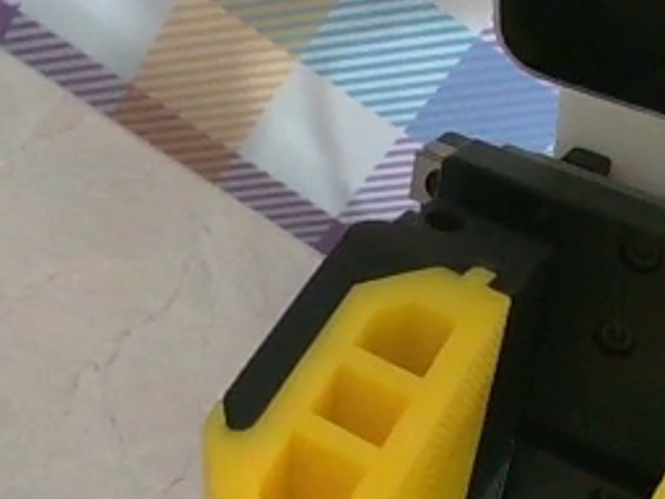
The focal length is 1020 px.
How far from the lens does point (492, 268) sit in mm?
143

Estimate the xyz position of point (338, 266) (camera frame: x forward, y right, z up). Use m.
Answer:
(0.142, 0.001, -0.002)

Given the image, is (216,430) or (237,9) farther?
(237,9)

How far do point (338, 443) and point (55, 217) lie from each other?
1.587 feet

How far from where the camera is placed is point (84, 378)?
51.0cm

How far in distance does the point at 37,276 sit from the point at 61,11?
25.8 centimetres

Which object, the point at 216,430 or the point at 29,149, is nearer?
the point at 216,430

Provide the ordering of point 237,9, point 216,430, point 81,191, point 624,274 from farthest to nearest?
point 237,9, point 81,191, point 624,274, point 216,430

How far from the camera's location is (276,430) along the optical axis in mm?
125

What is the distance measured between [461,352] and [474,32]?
57.8 cm

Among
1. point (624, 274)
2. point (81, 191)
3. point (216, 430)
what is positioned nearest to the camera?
point (216, 430)

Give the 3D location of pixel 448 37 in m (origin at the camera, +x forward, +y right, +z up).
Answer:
(0.687, 0.079, 0.142)

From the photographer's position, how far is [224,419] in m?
0.127

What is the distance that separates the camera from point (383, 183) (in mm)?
751

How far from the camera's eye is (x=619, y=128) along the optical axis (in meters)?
0.167

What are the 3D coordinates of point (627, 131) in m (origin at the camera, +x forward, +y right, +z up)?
(0.166, 0.049, 0.020)

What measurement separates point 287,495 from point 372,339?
0.024m

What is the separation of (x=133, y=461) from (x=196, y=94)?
0.327 m

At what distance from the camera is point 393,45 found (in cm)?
69.6

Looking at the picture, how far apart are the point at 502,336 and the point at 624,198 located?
31mm

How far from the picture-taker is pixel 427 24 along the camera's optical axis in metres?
0.685

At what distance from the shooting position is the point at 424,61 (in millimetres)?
698

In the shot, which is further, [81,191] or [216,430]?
[81,191]
